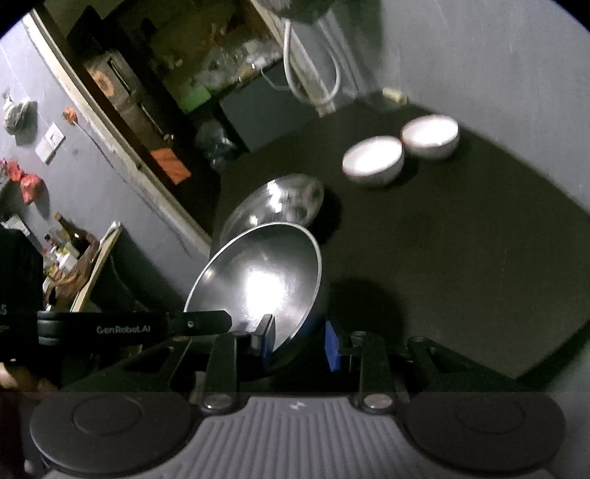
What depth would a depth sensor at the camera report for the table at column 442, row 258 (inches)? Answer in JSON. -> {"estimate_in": 9.3}
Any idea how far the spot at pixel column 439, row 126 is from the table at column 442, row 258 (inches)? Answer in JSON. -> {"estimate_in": 8.6}
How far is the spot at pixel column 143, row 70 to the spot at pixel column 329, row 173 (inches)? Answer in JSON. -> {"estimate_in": 69.5}
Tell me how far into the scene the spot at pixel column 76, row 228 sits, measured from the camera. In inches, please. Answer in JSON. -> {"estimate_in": 36.2}
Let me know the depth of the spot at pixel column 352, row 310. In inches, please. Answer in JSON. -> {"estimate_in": 9.8}
